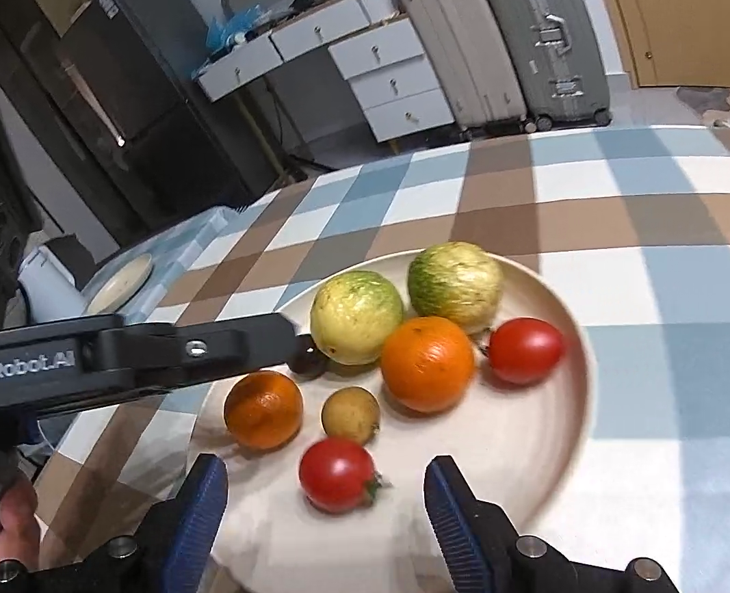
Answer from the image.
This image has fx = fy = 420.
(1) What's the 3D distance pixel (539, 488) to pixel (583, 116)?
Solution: 1.78 metres
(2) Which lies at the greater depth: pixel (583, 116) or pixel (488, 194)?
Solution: pixel (583, 116)
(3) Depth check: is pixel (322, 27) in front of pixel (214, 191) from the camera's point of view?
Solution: yep
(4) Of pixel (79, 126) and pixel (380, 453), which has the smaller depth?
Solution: pixel (380, 453)
